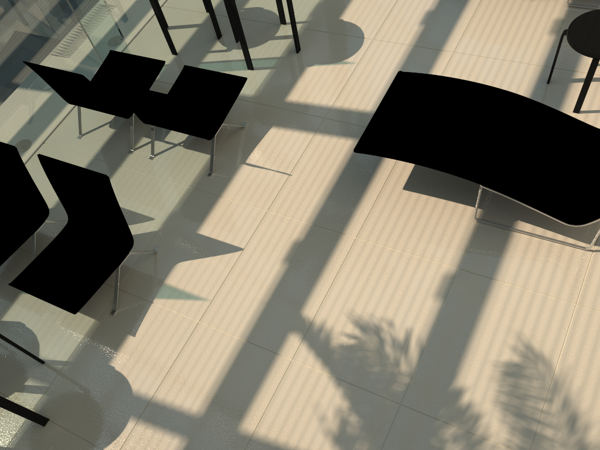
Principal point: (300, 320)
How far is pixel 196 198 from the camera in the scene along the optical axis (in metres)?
4.53

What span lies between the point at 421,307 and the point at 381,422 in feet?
2.94

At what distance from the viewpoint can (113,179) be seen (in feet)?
15.8

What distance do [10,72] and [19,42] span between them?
0.28 m

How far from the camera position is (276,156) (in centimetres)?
460

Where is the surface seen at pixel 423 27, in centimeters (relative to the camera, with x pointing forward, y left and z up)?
(506, -122, 289)

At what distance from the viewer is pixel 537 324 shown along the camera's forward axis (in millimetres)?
3478

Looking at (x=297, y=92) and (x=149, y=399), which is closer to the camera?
(x=149, y=399)

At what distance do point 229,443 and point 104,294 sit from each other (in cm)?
172

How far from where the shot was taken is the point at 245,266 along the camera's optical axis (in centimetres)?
410

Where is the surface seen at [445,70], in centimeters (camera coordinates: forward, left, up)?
(473, -135, 231)

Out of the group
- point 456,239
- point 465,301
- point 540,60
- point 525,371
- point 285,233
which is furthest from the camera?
point 540,60

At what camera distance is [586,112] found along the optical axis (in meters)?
4.24

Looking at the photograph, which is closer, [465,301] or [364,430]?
[364,430]

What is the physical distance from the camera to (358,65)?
4.96m

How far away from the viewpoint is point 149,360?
3.86m

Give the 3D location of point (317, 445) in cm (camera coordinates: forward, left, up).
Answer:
(336, -11, -82)

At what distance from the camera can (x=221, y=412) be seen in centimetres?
357

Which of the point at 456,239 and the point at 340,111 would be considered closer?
the point at 456,239

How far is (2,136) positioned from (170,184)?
1709mm

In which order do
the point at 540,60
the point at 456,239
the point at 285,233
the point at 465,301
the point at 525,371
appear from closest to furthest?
1. the point at 525,371
2. the point at 465,301
3. the point at 456,239
4. the point at 285,233
5. the point at 540,60

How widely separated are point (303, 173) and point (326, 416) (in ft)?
7.17

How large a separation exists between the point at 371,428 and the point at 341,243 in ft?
4.93
